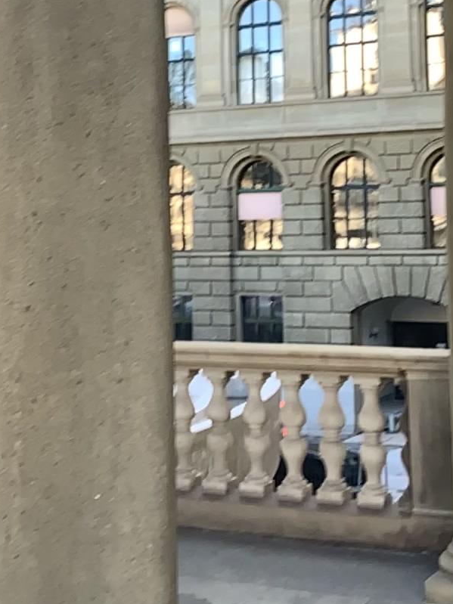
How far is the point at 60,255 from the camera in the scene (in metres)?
2.15

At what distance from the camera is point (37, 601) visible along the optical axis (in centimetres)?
217

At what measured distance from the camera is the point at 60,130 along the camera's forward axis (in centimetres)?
213

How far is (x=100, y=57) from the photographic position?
2170 millimetres

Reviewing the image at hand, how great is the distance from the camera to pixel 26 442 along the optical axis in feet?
7.00
